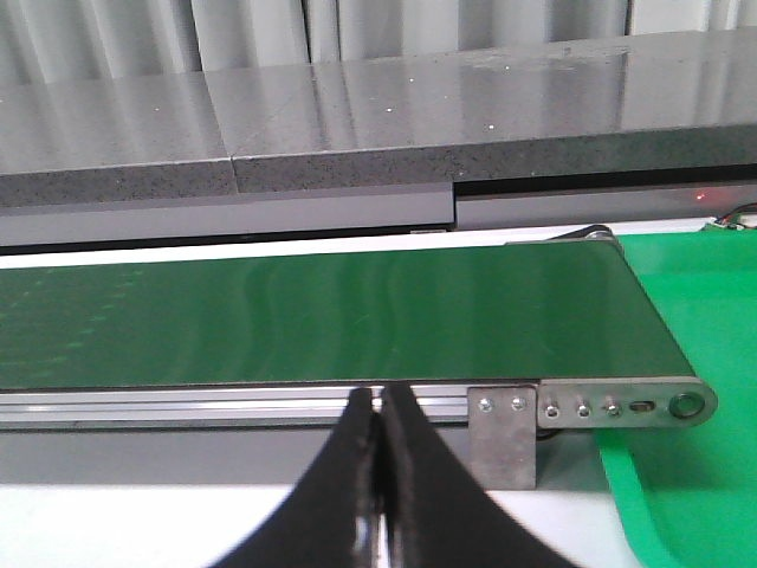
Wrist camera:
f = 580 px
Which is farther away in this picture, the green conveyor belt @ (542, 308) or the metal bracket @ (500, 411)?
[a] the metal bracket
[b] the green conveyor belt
[b] the green conveyor belt

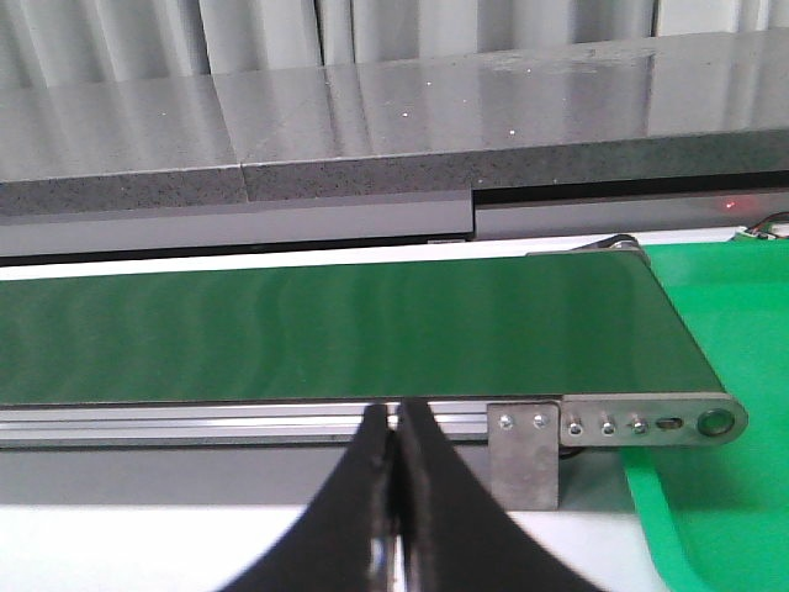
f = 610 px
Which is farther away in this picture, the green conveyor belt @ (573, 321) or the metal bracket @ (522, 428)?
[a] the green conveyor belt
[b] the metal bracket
[a] the green conveyor belt

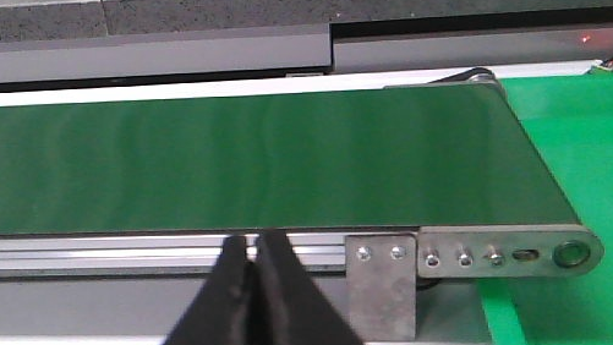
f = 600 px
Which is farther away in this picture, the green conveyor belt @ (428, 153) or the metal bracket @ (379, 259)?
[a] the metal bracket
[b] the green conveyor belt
[b] the green conveyor belt

